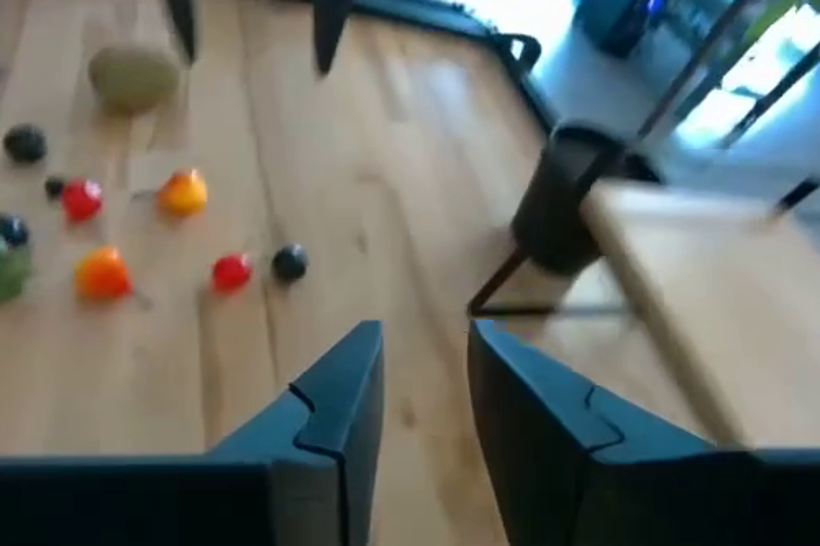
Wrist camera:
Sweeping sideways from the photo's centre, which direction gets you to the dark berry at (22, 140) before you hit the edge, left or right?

left

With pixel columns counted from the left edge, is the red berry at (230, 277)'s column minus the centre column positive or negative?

negative

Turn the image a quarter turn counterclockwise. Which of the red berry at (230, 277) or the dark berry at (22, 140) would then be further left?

the dark berry

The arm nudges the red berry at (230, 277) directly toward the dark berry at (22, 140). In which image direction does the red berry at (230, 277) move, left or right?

left

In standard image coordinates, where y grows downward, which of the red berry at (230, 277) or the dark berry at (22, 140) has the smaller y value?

the dark berry

